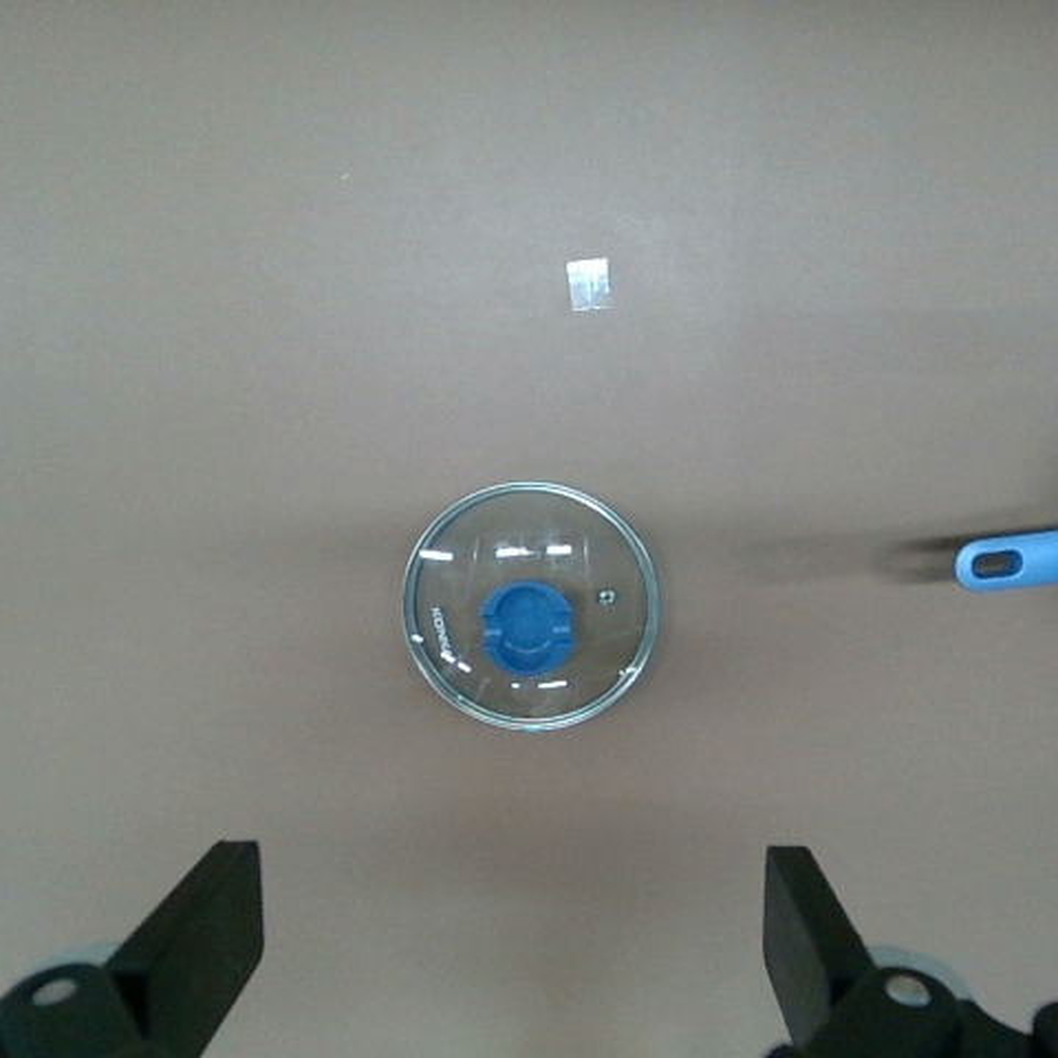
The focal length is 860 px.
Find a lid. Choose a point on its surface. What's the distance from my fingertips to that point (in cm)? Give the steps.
Where the fingertips would meet: at (517, 861), depth ≈ 16.4 cm
Lid: at (532, 585), depth ≈ 53.2 cm
Forward = object depth - fingertip depth = 53.2 - 16.4 = 36.8 cm
Right of the fingertips ≈ -1.4 cm
Down from the fingertips ≈ -3.3 cm
Distance = √(forward² + right² + down²) = √(36.8² + (-1.4)² + (-3.3)²) = 37.0 cm
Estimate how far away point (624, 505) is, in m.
0.56
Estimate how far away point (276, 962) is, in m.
0.63
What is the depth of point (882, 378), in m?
0.54
